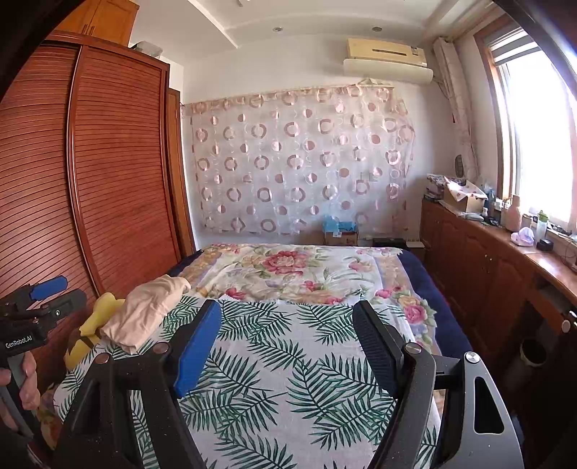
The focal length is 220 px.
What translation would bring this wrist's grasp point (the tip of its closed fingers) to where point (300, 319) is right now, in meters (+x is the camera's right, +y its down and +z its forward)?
(0.028, 0.111, 0.302)

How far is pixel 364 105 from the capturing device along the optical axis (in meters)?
1.68

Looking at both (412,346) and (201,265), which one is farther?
(201,265)

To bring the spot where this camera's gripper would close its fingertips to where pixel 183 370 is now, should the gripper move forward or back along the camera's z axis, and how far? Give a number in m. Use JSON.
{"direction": "back", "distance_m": 0.062}

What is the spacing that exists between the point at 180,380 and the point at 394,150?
2208 mm

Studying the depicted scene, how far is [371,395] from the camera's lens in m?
0.25

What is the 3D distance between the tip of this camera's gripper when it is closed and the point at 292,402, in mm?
220

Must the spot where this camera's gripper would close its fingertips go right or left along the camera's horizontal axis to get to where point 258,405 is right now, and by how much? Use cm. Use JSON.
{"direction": "left", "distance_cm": 4.0}

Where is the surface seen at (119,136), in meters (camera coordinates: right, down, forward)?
(-0.849, -0.562, 0.792)

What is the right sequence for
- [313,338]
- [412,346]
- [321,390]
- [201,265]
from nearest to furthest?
[412,346] → [321,390] → [313,338] → [201,265]

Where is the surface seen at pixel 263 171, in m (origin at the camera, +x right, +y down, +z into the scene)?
(-0.221, -0.724, 2.051)

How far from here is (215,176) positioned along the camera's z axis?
2126 mm

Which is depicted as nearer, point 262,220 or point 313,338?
point 313,338

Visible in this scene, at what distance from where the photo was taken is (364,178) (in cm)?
192.8

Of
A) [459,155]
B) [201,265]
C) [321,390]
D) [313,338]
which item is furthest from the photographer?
[459,155]

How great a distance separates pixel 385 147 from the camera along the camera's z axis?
1777 mm

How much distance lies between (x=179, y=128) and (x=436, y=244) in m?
2.72

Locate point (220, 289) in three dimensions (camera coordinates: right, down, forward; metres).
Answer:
(-0.328, 0.216, 1.061)

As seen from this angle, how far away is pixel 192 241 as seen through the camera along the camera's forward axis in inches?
90.42

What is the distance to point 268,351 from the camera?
35.5cm

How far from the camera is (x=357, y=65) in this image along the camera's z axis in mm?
1407

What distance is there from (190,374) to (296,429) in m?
0.23

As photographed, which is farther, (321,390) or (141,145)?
(141,145)

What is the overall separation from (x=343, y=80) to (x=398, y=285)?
1.88 metres

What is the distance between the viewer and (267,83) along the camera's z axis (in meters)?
1.75

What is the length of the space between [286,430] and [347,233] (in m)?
1.81

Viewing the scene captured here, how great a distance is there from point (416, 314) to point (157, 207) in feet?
4.84
